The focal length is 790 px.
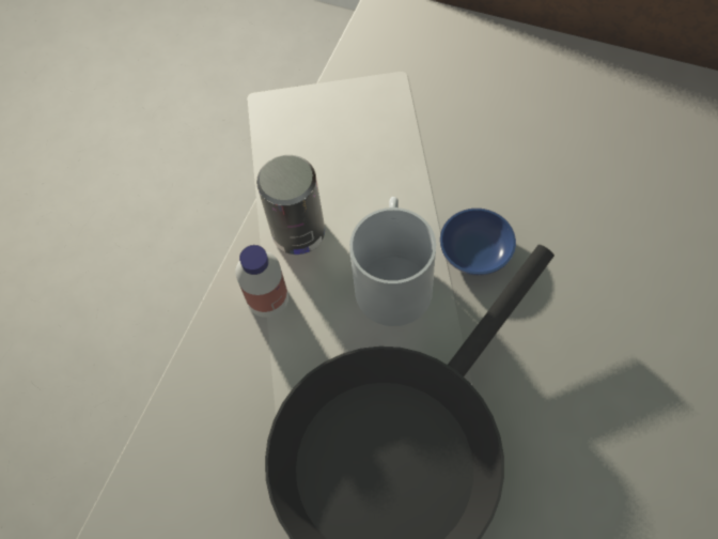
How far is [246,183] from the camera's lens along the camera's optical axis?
198.3 centimetres

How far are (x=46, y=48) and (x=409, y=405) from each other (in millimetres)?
1830

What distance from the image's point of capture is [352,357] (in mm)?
850

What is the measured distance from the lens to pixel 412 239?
0.891m

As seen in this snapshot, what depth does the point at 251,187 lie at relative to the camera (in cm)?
197.7

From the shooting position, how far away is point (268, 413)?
0.869 metres

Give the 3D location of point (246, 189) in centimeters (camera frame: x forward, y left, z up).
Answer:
(197.4, 28.2, 19.9)

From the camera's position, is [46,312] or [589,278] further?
[46,312]

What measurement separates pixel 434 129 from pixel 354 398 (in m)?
0.376

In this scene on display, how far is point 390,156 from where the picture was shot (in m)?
1.014

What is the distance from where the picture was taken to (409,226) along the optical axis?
0.869m

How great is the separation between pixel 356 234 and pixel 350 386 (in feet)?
0.551

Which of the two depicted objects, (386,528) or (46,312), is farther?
(46,312)

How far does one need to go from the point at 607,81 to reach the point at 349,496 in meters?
0.632

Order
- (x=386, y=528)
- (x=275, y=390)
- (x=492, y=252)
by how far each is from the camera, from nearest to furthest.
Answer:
(x=386, y=528)
(x=275, y=390)
(x=492, y=252)

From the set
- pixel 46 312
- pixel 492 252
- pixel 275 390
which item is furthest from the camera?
pixel 46 312

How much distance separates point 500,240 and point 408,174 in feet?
0.480

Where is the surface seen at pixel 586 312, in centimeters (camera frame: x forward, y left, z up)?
(90.5, -25.7, -4.9)

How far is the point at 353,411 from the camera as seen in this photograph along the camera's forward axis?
861mm

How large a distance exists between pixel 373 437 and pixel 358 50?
54.5 cm

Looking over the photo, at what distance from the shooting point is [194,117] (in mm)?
2086

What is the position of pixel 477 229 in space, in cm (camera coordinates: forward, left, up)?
(95.4, -14.2, 4.8)
